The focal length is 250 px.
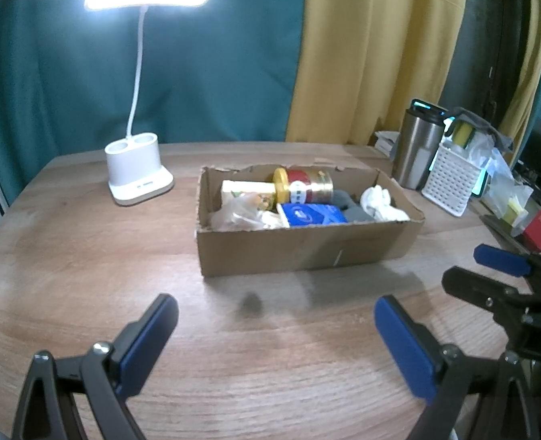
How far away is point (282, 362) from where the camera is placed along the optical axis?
18.4cm

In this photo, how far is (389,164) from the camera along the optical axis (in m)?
0.54

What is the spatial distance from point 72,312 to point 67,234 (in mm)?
138

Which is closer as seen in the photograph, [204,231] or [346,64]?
[204,231]

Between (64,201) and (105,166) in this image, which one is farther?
(105,166)

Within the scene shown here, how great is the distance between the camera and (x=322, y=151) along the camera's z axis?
55.3 centimetres

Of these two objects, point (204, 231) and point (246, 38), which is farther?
point (246, 38)

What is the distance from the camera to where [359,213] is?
0.29 m

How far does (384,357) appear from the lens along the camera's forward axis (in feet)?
0.62

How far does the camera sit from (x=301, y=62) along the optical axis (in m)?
0.44

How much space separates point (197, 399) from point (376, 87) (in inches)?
27.14

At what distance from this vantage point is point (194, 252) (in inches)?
10.77

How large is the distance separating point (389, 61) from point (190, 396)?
739 mm

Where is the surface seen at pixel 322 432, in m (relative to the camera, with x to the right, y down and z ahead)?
(0.040, 0.164, 0.134)

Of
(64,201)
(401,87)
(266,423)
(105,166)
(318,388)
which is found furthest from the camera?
(401,87)

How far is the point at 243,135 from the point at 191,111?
13.5cm

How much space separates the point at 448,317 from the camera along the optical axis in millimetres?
220

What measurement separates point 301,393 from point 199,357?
3.57 inches

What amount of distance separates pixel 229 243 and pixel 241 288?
0.185ft

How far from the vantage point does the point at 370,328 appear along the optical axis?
21.4 centimetres

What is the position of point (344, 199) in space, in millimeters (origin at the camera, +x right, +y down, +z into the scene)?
(98, -27, 315)

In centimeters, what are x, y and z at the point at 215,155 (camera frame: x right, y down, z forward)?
(-11.2, -13.1, 48.0)

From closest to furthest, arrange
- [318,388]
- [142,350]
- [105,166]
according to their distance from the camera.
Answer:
1. [142,350]
2. [318,388]
3. [105,166]
